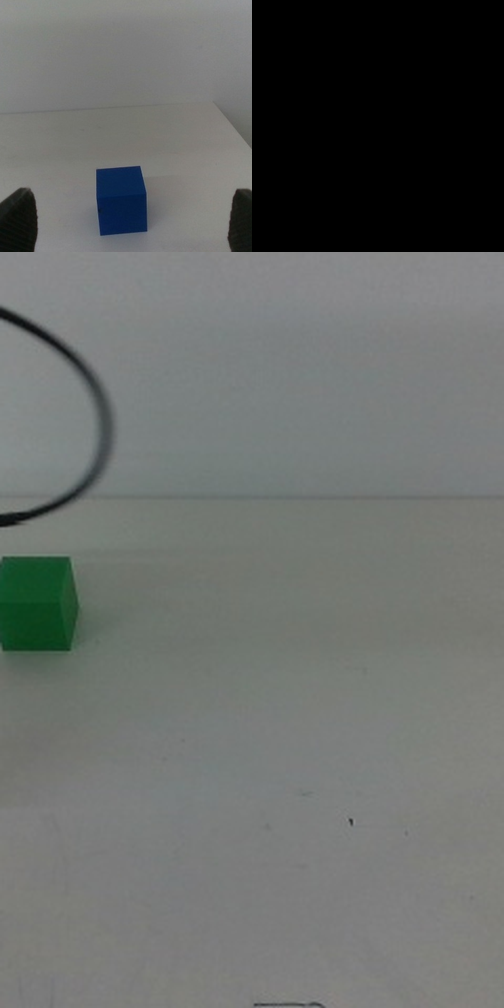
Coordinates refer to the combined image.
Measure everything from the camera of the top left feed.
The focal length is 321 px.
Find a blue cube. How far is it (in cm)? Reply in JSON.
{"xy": [121, 199], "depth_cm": 31.4}
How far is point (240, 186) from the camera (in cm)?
39.6
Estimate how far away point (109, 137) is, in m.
0.546
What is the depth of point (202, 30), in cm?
60.0
